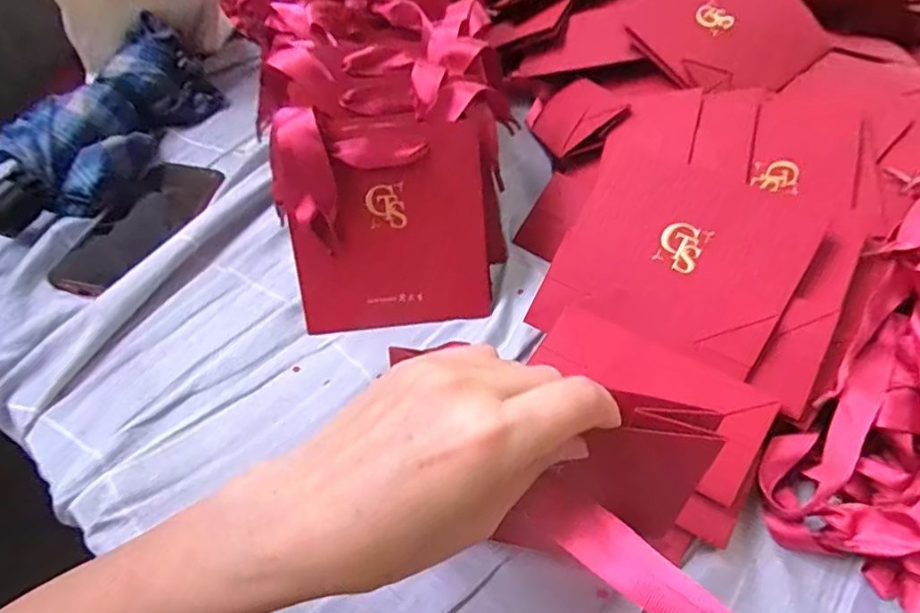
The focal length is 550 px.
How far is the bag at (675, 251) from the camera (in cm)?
35.2
